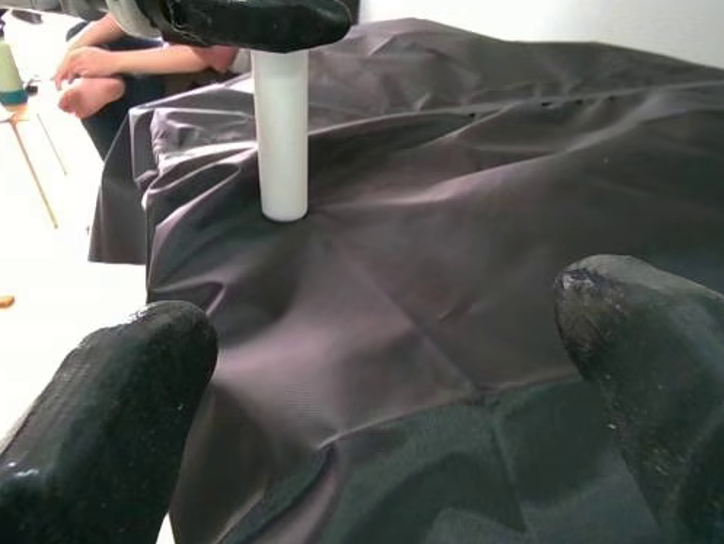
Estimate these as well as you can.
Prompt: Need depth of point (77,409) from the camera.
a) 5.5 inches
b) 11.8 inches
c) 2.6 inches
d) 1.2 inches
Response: c)

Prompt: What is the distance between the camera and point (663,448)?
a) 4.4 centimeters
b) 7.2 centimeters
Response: b)

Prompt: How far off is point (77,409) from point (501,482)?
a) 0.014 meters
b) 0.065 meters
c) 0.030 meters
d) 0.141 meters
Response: d)

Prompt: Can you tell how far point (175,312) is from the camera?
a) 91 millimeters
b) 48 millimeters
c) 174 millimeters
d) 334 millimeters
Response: a)

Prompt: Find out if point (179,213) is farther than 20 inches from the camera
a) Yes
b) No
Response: b)

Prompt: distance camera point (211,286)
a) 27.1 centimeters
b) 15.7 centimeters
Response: a)

